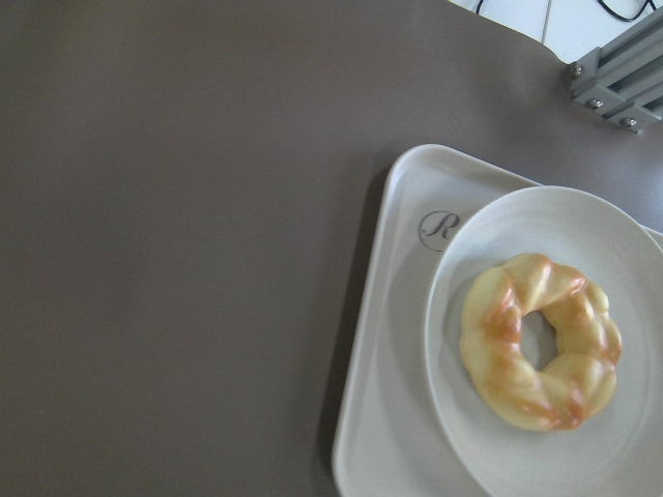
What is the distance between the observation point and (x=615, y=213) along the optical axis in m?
0.321

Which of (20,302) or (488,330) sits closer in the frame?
(20,302)

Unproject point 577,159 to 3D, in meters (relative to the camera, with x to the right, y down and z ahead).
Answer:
(0.177, -0.066, 0.347)

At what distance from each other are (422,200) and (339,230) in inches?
2.28

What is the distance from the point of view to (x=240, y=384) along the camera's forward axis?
0.810 feet

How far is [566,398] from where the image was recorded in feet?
0.902

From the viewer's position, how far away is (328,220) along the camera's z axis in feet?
0.912

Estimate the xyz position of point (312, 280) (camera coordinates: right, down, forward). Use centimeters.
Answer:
(-1.1, 1.6, 26.8)

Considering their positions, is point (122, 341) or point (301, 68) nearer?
point (122, 341)

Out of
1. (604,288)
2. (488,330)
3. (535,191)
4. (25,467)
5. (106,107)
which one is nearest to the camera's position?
(25,467)

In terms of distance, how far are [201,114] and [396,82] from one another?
12.7 cm

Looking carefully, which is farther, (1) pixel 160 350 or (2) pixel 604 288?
(2) pixel 604 288

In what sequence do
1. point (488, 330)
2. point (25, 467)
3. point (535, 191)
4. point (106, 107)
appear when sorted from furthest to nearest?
point (535, 191) → point (488, 330) → point (106, 107) → point (25, 467)

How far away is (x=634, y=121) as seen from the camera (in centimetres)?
35.6

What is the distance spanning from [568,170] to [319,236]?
0.194 metres

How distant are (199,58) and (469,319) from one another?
21.5cm

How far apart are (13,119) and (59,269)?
78 millimetres

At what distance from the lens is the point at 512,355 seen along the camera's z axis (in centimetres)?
26.8

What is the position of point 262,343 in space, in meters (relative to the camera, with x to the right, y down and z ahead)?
(-0.037, 0.048, 0.254)

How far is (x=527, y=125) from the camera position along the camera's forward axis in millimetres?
339

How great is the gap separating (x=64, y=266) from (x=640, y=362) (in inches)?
14.12

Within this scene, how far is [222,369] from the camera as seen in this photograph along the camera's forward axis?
0.246 meters

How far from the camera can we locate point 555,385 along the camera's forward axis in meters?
0.278
